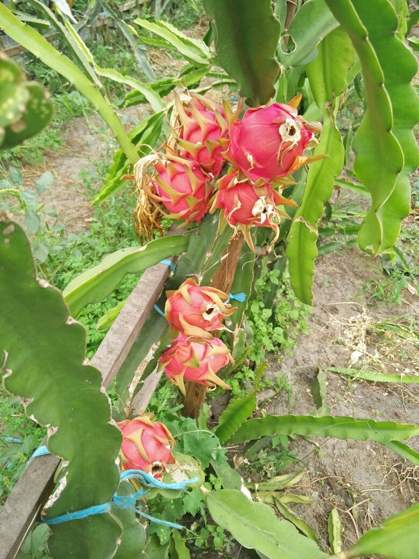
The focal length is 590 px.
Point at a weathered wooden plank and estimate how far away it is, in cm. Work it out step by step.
Pixel: (129, 322)
Edge pixels: (102, 382), (172, 258)
Span in pixels = √((172 - 102)² + (382 - 258)²) = 142 px
Physical span ≈ 21.1 cm
Depth = focal length × physical span / span in pixels = 590 × 21.1 / 142 = 87.7 cm
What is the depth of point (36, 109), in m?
0.493
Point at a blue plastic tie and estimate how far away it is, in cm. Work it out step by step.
Pixel: (125, 500)
Edge pixels: (39, 521), (197, 480)
Span in pixels = √((197 - 39)² + (521 - 480)²) = 163 px
Physical span ≈ 21.7 cm
Depth = focal length × physical span / span in pixels = 590 × 21.7 / 163 = 78.5 cm
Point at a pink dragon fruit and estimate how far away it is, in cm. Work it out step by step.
Pixel: (271, 141)
Edge pixels: (226, 158), (319, 122)
Span in pixels = √((319 - 226)² + (158 - 122)²) = 100 px
Physical span ≈ 12.7 cm
Depth = focal length × physical span / span in pixels = 590 × 12.7 / 100 = 74.9 cm
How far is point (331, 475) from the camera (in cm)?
149.4
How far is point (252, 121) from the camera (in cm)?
75.2
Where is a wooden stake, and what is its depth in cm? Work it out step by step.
Pixel: (225, 286)
Edge pixels: (188, 417), (237, 234)
Span in pixels = √((237 - 188)² + (417 - 234)²) = 189 px
Physical span ≈ 36.1 cm
Depth = focal length × physical span / span in pixels = 590 × 36.1 / 189 = 112.7 cm
